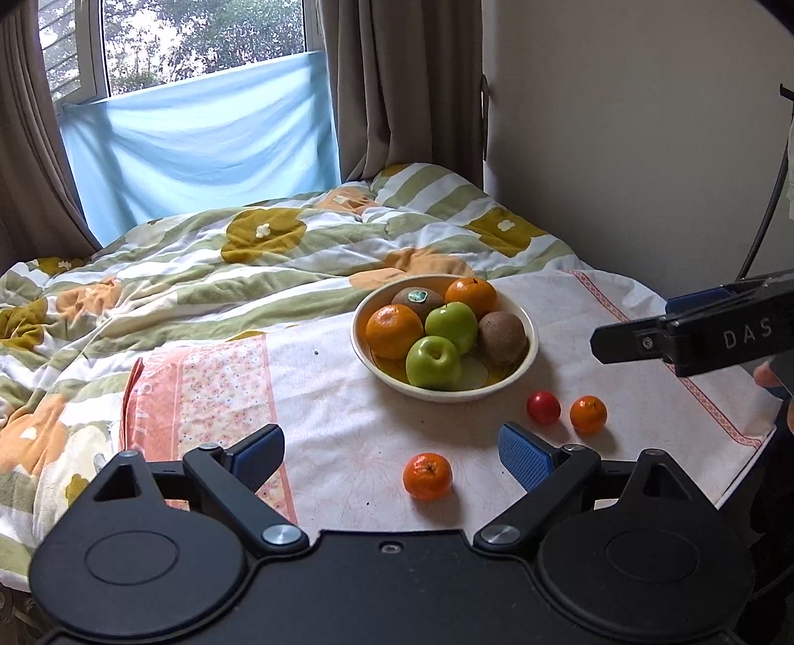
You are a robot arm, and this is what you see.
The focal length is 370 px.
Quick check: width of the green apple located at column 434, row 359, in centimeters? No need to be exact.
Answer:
My estimate is 5 centimeters.
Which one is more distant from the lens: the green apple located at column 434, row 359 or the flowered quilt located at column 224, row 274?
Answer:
I'd go with the flowered quilt.
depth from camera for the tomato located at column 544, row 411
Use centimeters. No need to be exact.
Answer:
It's roughly 32 centimeters from the lens.
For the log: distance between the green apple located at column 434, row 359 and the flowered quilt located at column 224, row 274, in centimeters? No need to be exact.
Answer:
About 74 centimeters, straight-line.
